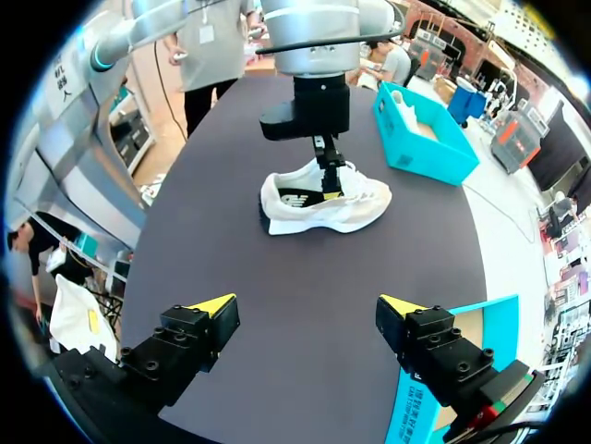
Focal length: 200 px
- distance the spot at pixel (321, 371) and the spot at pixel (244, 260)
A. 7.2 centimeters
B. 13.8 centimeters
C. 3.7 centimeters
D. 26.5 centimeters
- D.
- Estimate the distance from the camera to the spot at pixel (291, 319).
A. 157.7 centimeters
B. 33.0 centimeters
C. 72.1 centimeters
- B.
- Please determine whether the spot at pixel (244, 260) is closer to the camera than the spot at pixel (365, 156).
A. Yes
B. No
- A.
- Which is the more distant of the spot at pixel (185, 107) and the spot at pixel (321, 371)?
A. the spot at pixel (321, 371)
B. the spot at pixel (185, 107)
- B.
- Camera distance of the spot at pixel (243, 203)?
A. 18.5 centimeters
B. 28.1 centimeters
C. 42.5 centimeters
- C.
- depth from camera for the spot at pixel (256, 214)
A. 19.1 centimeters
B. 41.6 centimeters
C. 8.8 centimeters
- B.
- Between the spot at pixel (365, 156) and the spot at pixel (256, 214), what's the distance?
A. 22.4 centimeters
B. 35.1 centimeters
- B.
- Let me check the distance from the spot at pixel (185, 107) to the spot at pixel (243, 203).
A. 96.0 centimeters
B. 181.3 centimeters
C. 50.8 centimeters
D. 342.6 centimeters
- A.
